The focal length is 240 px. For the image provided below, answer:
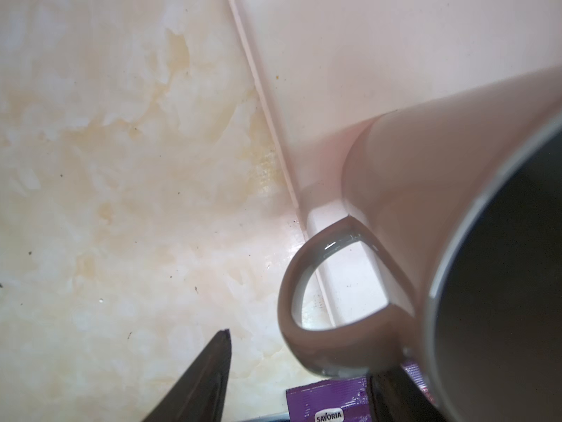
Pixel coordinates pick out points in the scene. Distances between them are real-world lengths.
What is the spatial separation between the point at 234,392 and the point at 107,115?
222 millimetres

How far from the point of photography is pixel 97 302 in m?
0.199

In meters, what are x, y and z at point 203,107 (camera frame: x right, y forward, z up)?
(-0.047, 0.146, 0.059)

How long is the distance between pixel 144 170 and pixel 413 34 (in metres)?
0.178

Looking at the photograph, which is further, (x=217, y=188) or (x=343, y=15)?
(x=217, y=188)

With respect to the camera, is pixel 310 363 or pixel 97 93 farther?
pixel 97 93

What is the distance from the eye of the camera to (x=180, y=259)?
0.587 feet

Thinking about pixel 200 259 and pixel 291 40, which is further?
pixel 200 259

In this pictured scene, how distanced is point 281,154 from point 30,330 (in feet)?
0.841

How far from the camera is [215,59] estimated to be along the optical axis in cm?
13.8

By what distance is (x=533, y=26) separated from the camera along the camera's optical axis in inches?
4.37

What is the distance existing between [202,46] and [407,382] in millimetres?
171

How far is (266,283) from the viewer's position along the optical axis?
177 millimetres

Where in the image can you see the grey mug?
(438, 157)

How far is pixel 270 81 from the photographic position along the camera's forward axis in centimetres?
13.5

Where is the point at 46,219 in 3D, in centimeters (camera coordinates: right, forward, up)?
(-16.8, 18.2, -0.5)

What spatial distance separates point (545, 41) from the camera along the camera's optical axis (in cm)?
11.2

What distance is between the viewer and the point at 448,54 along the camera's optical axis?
0.119 meters
